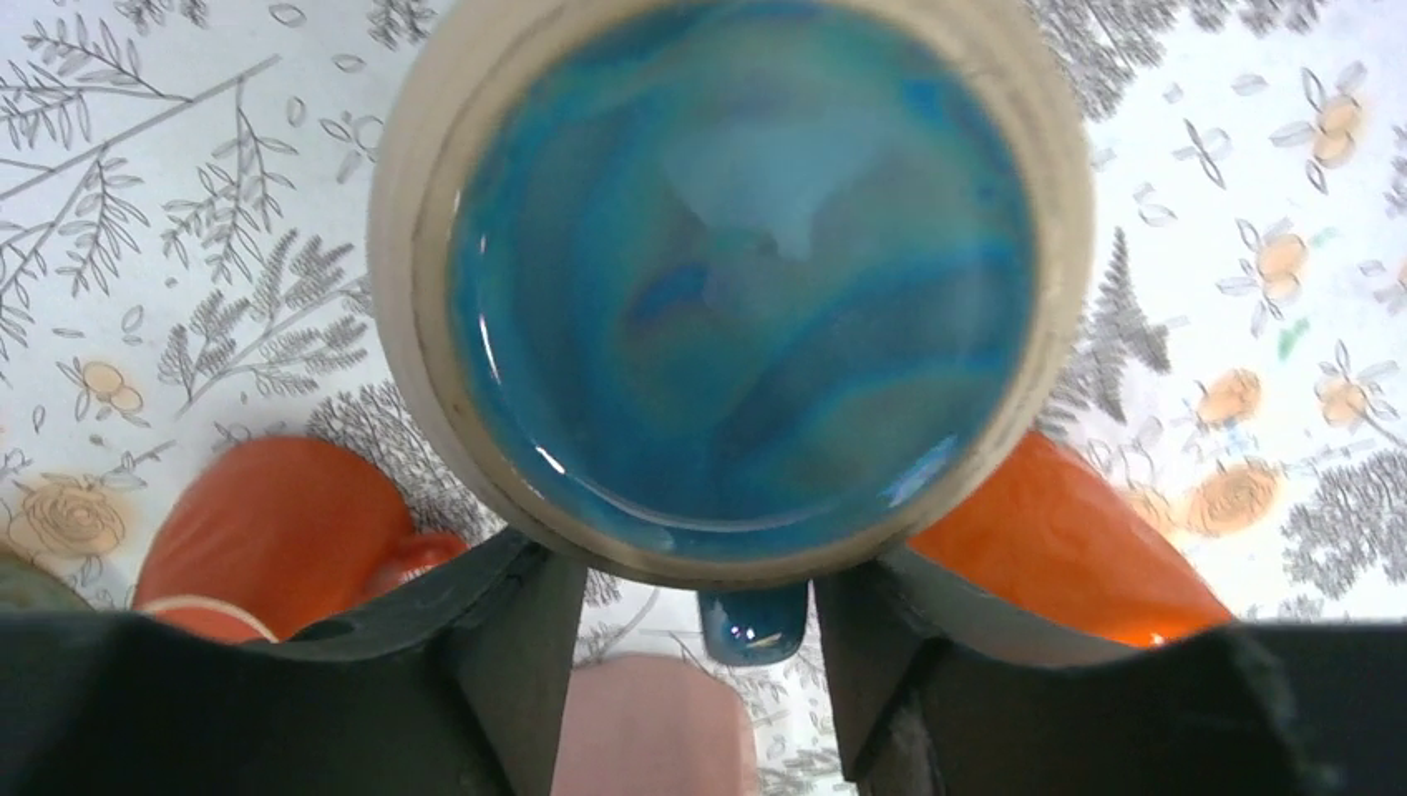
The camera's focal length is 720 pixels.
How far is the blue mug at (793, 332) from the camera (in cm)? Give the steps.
Physical size: about 8.1 cm
Endpoints: (380, 332), (1074, 332)
Apparent size = 1074 - 380 = 694 px
Distance from the camera = focal length * physical size / apparent size = 720 * 8.1 / 694 = 8.4 cm
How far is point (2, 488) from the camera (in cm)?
20.9
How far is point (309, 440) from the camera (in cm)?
20.7
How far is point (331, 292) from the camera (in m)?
0.189
